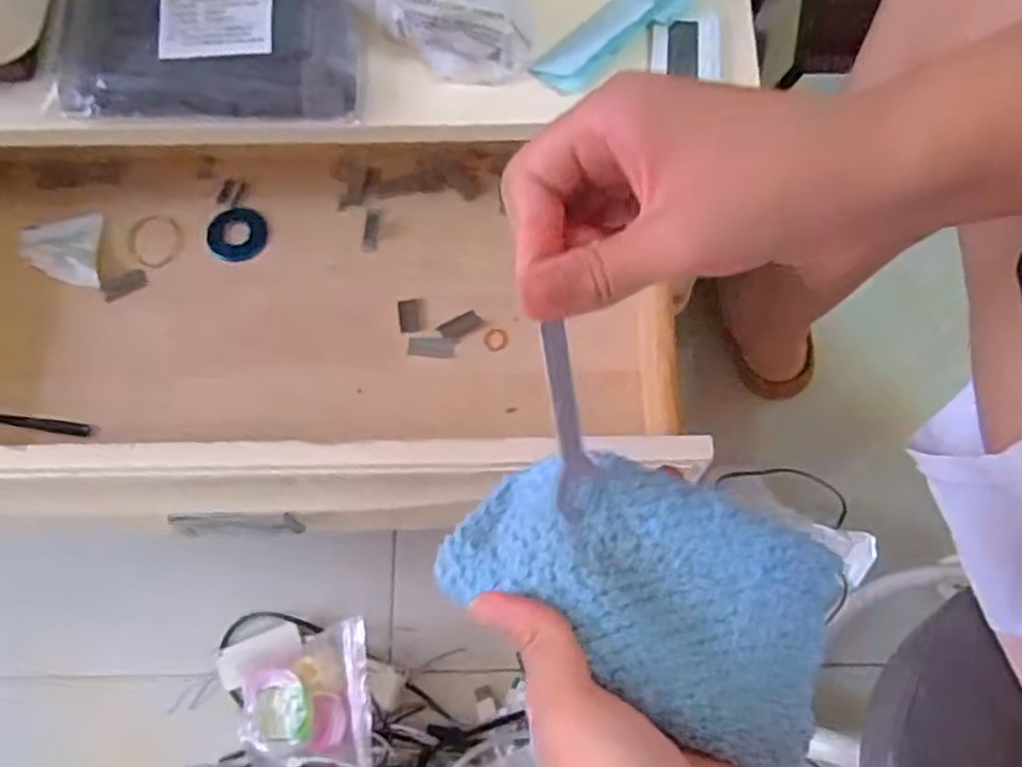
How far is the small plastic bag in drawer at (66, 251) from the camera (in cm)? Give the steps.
Endpoints: (19, 247), (101, 247)
Physical span ≈ 6.0 cm
Span in the image = 101 - 19 = 82 px
Focal length ≈ 760 px
Depth = focal length · physical span / span in the image = 760 · 6.0 / 82 = 55.6 cm
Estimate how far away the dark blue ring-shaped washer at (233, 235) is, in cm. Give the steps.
Endpoints: (205, 235), (269, 235)
Physical span ≈ 4.8 cm
Span in the image = 269 - 205 = 64 px
Depth = focal length · physical span / span in the image = 760 · 4.8 / 64 = 57.0 cm
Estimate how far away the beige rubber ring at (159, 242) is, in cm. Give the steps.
Endpoints: (155, 213), (155, 271)
Physical span ≈ 4.3 cm
Span in the image = 271 - 213 = 58 px
Depth = focal length · physical span / span in the image = 760 · 4.3 / 58 = 56.3 cm
